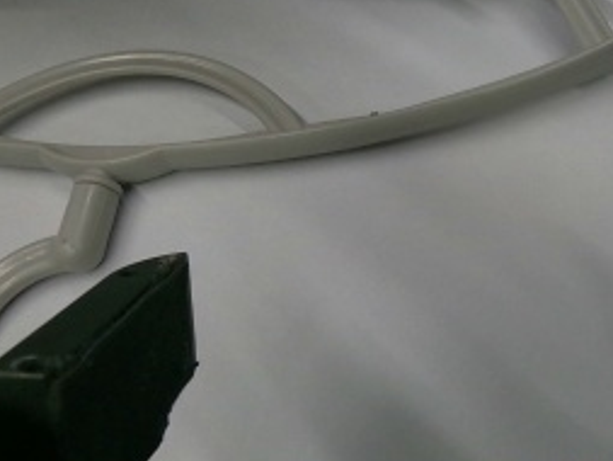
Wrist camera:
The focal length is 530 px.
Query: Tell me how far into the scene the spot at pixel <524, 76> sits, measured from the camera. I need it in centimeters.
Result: The z-distance from the camera to the spot at pixel <524, 76> is 16.6 cm.
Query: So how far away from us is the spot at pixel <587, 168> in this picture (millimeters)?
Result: The camera is separated from the spot at pixel <587, 168> by 152 mm.
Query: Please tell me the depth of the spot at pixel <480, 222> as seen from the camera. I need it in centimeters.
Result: The distance from the camera to the spot at pixel <480, 222> is 14.9 cm.
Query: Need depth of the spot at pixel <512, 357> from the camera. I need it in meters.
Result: The estimated depth of the spot at pixel <512, 357> from the camera is 0.129 m.
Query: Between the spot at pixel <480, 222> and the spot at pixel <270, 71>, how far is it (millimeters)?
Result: The 3D distance between the spot at pixel <270, 71> and the spot at pixel <480, 222> comes to 94 mm.
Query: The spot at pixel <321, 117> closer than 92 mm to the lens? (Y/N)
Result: N
